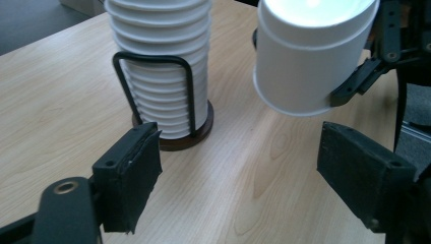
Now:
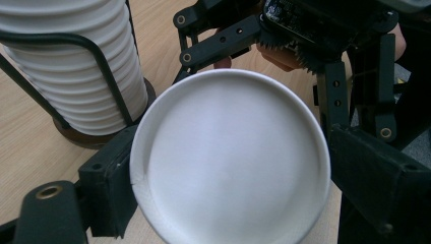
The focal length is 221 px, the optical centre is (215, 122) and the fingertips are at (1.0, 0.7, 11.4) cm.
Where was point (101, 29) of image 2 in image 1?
[193, 54]
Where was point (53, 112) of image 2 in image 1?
[137, 115]
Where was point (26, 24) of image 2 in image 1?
[147, 49]
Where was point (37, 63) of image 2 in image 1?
[142, 76]
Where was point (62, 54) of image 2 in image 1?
[163, 70]
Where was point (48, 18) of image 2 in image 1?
[163, 45]
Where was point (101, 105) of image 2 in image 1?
[176, 112]
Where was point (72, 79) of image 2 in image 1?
[163, 90]
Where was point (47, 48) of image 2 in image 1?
[154, 65]
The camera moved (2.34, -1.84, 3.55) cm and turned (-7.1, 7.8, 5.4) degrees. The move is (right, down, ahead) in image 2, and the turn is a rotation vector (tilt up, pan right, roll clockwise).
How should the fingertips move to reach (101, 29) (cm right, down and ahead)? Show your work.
In image 1: (193, 54)
Lens distortion: small
Corrected for the turn = (193, 54) rotated by (7.1, -7.8, -5.4) degrees = (152, 25)
Parallax in x = 152 - 101 = 51 px
Pixels from centre = 152 - 215 = -63 px
Depth = (focal length * move right - pixels from centre * move ahead) / parallax = (221 * 2.34 - (-63) * 3.55) / 51 = (517.14 - (-223.65)) / 51 = 740.79 / 51 = 14.5 cm
Right of the camera = (x - centre x) * depth / focal length = (101 - 215) * 14.5 / 221 = -7.5 cm
Down from the camera = (y - centre y) * depth / focal length = (29 - 122) * 14.5 / 221 = -6.1 cm
Offset = (right, down, depth) - fingertips = (-7.5, -6.1, 14.5) - (1.0, 0.7, 11.4) = (-8.5, -6.8, 3.1) cm
Between the fingers? no
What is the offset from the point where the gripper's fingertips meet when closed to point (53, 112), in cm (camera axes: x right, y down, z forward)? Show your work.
In image 1: (137, 115)
Lens distortion: small
Corrected for the turn = (137, 115) rotated by (7.1, -7.8, -5.4) degrees = (99, 95)
Parallax in x = 99 - 53 = 46 px
Pixels from centre = 99 - 215 = -116 px
Depth = (focal length * move right - pixels from centre * move ahead) / parallax = (221 * 2.34 - (-116) * 3.55) / 46 = (517.14 - (-411.8)) / 46 = 928.94 / 46 = 20.2 cm
Right of the camera ~ -15.0 cm
Down from the camera ~ -0.9 cm
Offset = (right, down, depth) - fingertips = (-15.0, -0.9, 20.2) - (1.0, 0.7, 11.4) = (-16.0, -1.6, 8.8) cm
Between the fingers? no
